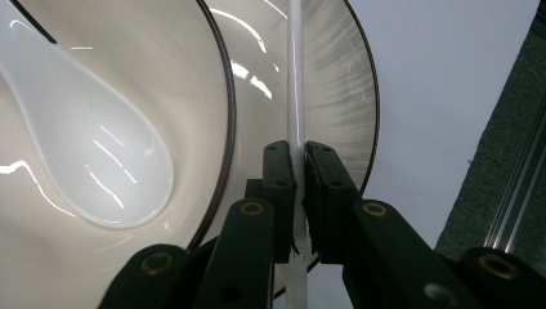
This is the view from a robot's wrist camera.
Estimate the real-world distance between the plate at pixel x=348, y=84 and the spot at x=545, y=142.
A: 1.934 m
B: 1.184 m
B
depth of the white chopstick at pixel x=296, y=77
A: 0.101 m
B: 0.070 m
A
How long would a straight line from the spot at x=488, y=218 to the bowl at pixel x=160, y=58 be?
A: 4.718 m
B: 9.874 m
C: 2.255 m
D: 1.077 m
D
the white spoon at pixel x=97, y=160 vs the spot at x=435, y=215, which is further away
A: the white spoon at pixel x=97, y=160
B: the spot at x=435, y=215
B
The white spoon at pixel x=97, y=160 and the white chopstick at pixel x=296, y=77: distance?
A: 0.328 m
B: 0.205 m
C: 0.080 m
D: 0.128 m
C
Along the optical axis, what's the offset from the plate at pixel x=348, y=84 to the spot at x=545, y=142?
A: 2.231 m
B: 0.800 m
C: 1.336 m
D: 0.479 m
B
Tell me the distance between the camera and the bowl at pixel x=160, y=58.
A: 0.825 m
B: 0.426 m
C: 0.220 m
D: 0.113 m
D
